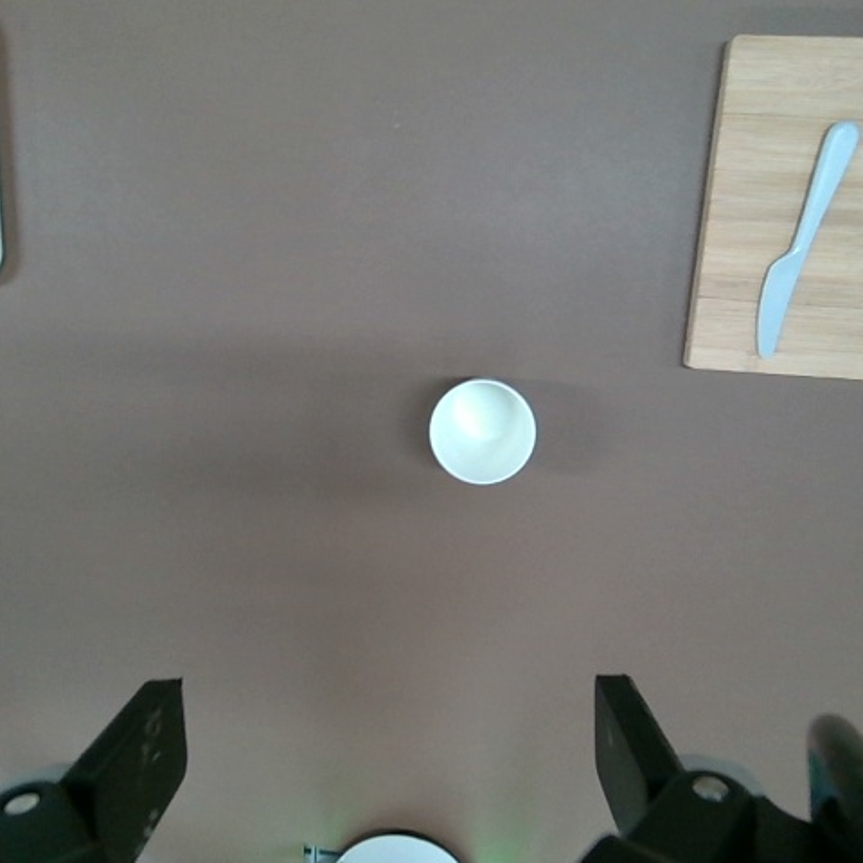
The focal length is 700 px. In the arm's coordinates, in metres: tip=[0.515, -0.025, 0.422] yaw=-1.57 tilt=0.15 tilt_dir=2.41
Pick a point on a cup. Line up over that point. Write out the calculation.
Cup: pixel (480, 432)
Going straight down, the gripper lands at: (466, 397)
Gap right in the picture: about 0.012 m
Gap up in the picture: about -0.025 m
Picture right, in the arm's axes = (cos(yaw), sin(yaw)) = (cos(-1.57), sin(-1.57)) = (0.001, -1.000)
Picture up, in the arm's axes = (-sin(yaw), cos(yaw)) = (1.000, 0.001)
Move = gap right * picture right + gap up * picture up = 0.012 * (0.001, -1.000) + (-0.025) * (1.000, 0.001) = (-0.025, -0.012) m
New position = tip + move = (0.515, -0.025) + (-0.025, -0.012) = (0.490, -0.037) m
Distance to move = sqrt((-0.025)^2 + (-0.012)^2) = 0.028 m
Lined up to begin with (within 0.02 m)? 0.028 >= 0.02, so no
